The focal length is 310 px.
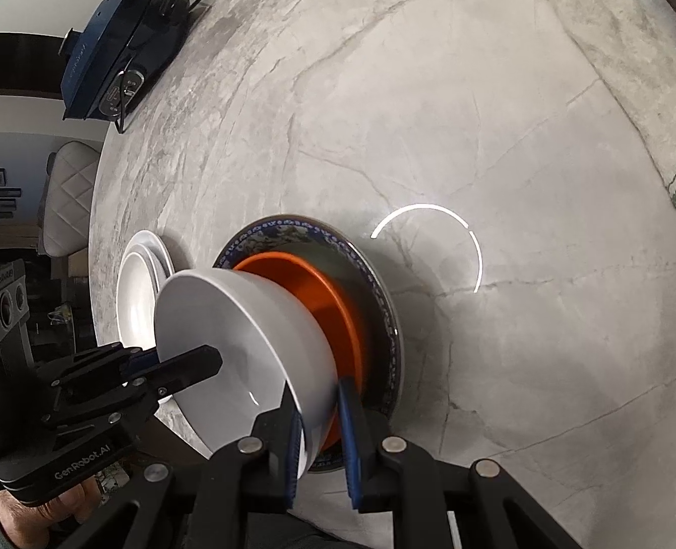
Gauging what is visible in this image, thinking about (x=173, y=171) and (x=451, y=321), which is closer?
(x=451, y=321)

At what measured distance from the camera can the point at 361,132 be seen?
0.639 feet

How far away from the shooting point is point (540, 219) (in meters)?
0.136

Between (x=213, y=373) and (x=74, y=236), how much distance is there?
120.4 centimetres

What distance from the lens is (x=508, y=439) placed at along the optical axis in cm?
13.7

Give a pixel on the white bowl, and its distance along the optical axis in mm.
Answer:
(225, 325), 161 mm

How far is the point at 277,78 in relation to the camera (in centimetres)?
24.1

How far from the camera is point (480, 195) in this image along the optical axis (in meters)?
0.154

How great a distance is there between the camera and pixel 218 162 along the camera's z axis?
0.281 metres

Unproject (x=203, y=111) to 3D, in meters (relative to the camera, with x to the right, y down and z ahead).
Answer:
(-0.155, -0.200, 0.307)

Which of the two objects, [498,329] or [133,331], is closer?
[498,329]

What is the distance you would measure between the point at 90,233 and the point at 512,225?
86.4cm

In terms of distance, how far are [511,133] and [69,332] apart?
3.997m

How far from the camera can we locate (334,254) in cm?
15.0

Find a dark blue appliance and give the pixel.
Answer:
(123, 49)

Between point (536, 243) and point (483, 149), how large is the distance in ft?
0.195

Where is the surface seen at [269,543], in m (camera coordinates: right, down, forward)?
(-0.053, 0.220, 0.179)

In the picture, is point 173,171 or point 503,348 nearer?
point 503,348

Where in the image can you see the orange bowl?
(315,280)

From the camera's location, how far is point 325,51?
0.699 ft
